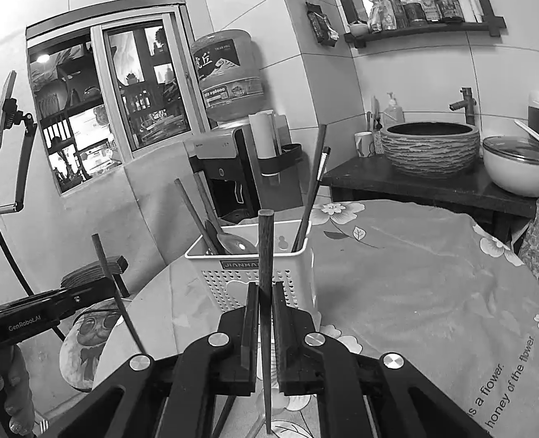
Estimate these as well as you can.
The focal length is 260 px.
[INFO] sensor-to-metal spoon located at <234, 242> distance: 30 cm
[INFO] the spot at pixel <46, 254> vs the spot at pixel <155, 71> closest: the spot at pixel <46, 254>
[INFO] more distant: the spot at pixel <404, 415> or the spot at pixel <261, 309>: the spot at pixel <261, 309>
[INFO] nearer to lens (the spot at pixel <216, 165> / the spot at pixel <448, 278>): the spot at pixel <448, 278>
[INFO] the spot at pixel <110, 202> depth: 92 cm
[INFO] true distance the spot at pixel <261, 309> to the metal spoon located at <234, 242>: 19 cm
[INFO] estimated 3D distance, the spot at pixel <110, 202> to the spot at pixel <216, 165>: 48 cm
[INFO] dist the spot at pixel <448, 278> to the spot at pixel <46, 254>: 127 cm
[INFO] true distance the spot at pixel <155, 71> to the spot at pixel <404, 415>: 138 cm
